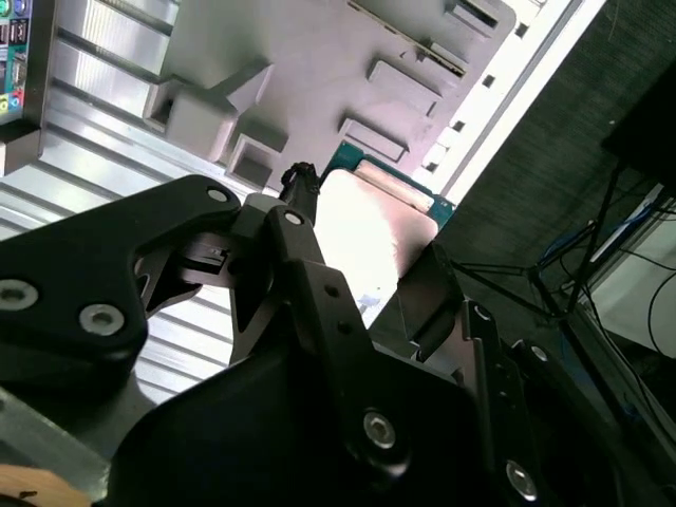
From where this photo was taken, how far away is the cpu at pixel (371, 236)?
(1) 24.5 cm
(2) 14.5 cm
(2)
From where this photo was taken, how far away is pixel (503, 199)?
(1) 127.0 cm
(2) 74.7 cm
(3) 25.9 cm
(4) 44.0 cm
(1)
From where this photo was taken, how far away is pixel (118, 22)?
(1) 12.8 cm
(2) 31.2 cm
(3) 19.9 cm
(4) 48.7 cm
(2)
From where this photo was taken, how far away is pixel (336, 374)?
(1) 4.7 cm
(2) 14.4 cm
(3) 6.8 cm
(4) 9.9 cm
(3)
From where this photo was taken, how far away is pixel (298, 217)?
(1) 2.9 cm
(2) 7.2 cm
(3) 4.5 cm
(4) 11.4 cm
(4)
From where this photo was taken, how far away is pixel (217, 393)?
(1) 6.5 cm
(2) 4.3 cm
(1)
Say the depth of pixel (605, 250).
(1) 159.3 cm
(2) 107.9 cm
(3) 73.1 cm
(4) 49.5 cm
(2)
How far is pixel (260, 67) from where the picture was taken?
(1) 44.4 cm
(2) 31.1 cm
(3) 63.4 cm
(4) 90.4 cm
(2)
